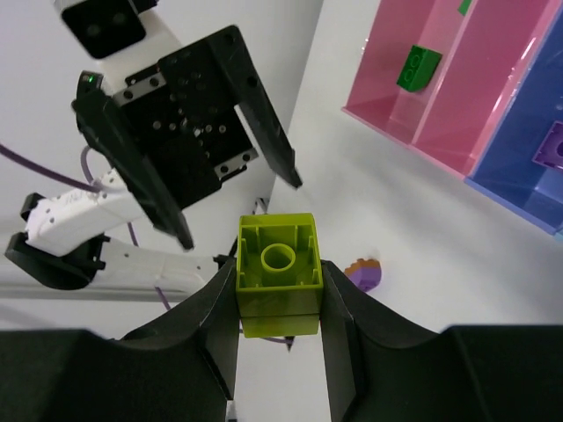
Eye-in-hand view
the yellow-green brick at pixel (278, 257)/the spot at (423, 96) closer to camera ... The yellow-green brick at pixel (278, 257)
distant one of the spot at (113, 386), the spot at (302, 290) ... The spot at (302, 290)
distance from camera to the spot at (407, 76) ... 40.5 centimetres
lens-to-spot at (458, 173) distance ... 26.1 centimetres
lens-to-spot at (331, 193) distance ... 59.3 centimetres
depth to the spot at (339, 186) ... 57.0 centimetres
real distance the yellow-green brick at pixel (278, 257) to the spot at (339, 186) ... 44.4 centimetres
